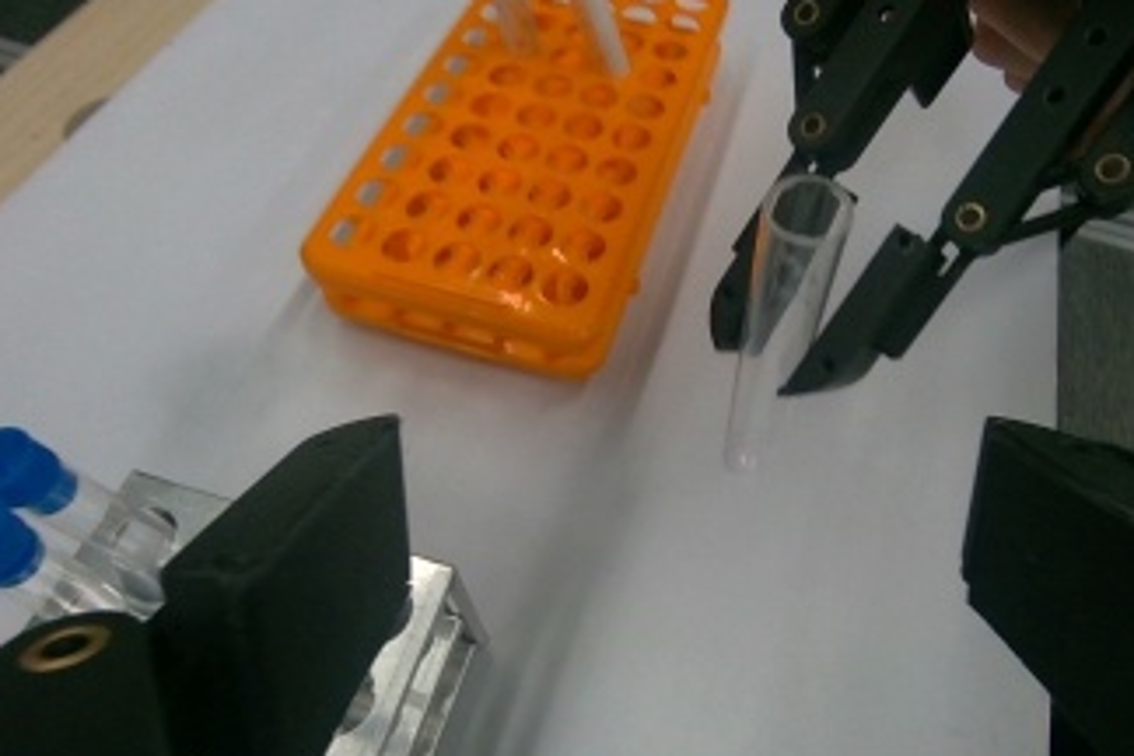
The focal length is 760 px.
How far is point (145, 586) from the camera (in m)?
0.20
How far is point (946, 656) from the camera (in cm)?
27.4
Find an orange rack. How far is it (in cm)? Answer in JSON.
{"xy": [477, 243], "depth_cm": 30.0}
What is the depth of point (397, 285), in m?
0.29
